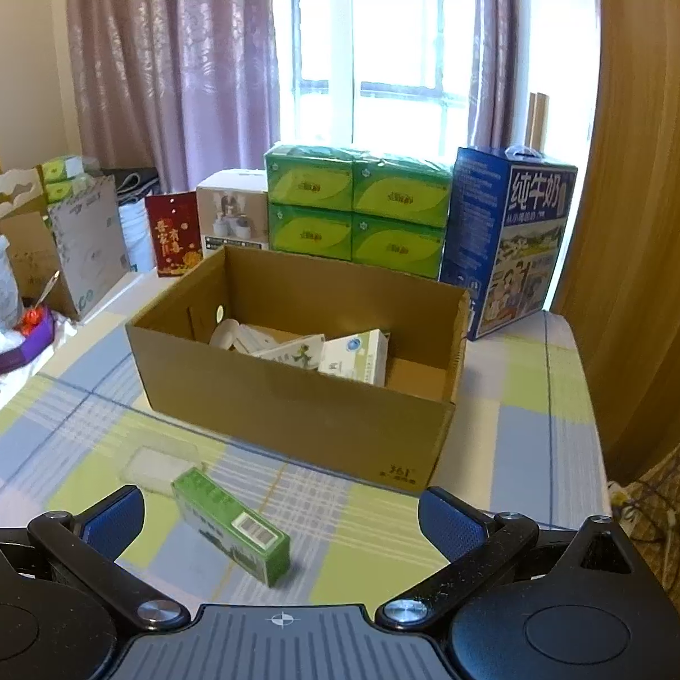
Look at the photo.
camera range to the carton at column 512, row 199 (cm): 44.9
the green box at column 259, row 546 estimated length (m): 0.126
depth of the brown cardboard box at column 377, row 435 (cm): 37.2
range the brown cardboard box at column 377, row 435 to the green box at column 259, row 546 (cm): 14.5
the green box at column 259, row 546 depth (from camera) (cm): 31.5
